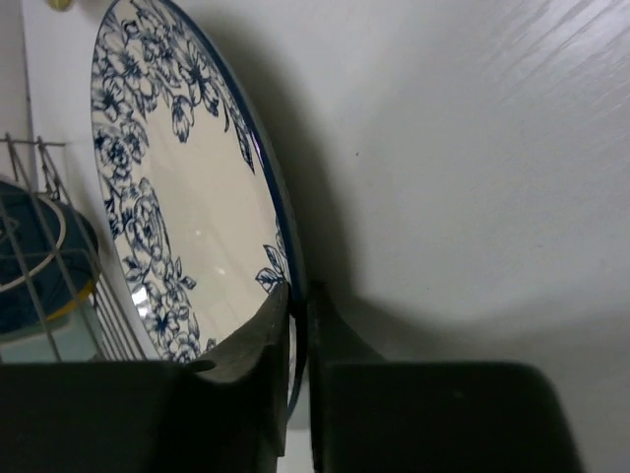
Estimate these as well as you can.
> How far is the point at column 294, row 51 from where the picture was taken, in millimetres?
Around 126 millimetres.
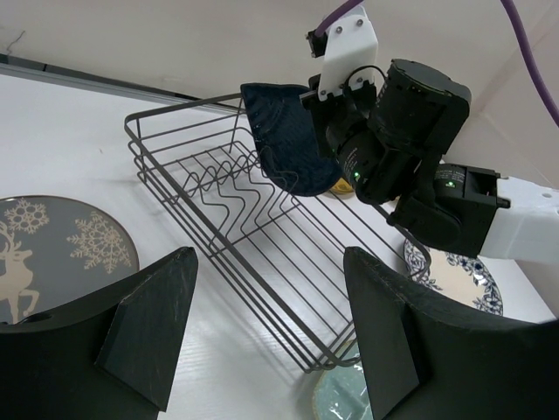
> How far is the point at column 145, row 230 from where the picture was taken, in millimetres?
Around 465 millimetres.
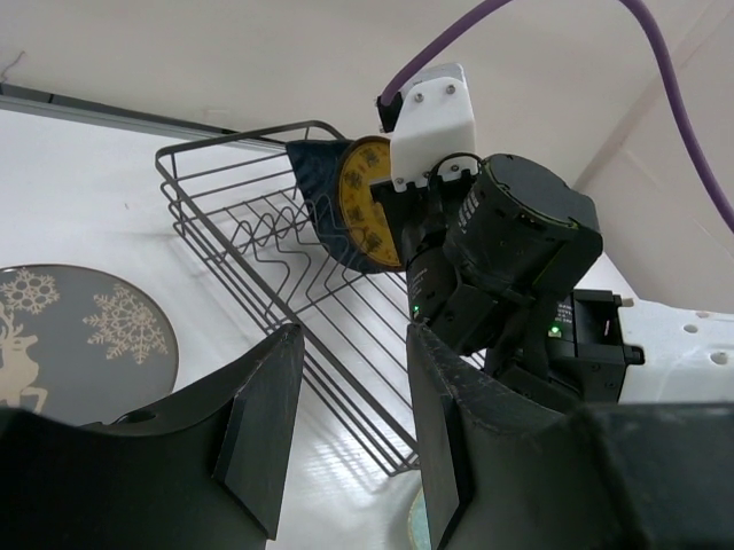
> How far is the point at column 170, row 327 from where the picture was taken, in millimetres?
Around 431 millimetres.
